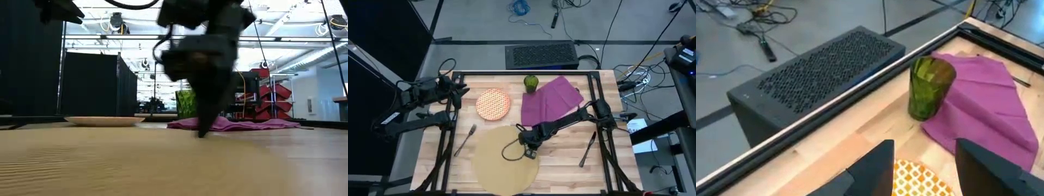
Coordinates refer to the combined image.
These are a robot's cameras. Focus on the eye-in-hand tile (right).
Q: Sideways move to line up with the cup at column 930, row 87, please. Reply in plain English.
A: That's 3.6 centimetres to the right.
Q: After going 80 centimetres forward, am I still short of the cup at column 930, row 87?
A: No.
